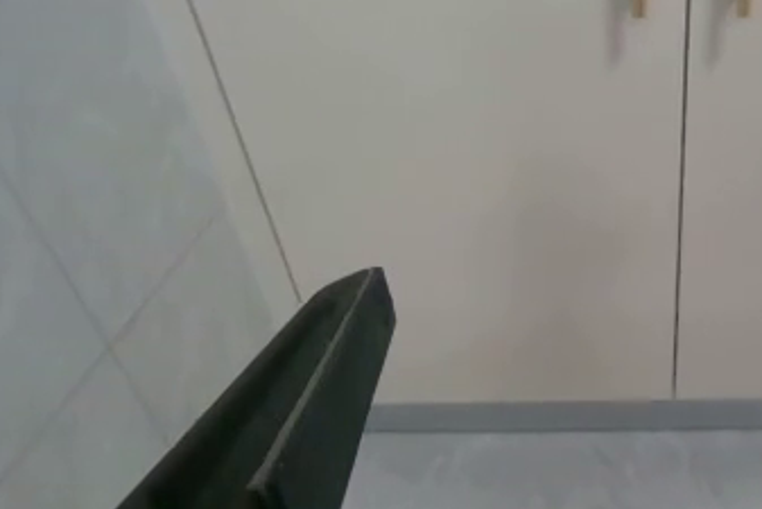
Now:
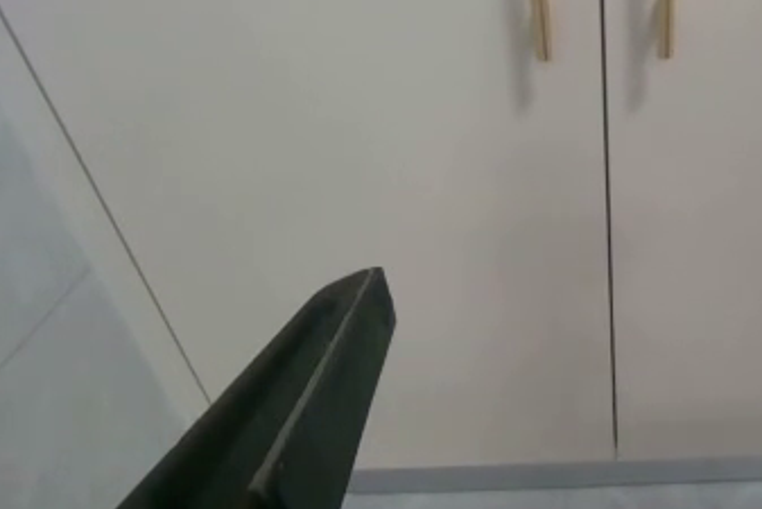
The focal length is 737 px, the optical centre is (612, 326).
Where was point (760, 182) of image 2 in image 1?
out of view
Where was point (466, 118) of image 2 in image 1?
[564, 70]
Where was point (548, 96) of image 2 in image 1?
[637, 50]
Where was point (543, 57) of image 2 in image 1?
[637, 14]
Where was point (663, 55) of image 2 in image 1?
[742, 14]
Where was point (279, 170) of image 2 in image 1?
[396, 115]
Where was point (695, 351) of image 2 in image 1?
[752, 293]
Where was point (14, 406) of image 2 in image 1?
[166, 314]
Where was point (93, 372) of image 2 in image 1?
[221, 295]
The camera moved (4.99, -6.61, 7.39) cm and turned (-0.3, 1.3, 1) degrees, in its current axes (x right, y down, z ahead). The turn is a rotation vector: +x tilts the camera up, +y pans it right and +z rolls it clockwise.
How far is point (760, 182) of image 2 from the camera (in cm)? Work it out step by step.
Same point in image 1: out of view, so can't triangulate
Estimated depth ≈ 58.8 cm
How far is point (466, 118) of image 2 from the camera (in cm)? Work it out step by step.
Same point in image 1: (564, 70)
Lens distortion: small
Without the rotation = (564, 70) rotated by (0.3, -1.3, -1) degrees = (543, 66)
Disparity in x = 543 - 466 = 77 px
Pixels from centre = 543 - 612 = -69 px
Depth = (focal length * move right - pixels from centre * move ahead) / disparity = (737 * 4.99 - (-69) * 7.39) / 77 = (3677.63 - (-509.91)) / 77 = 4187.54 / 77 = 54.4 cm
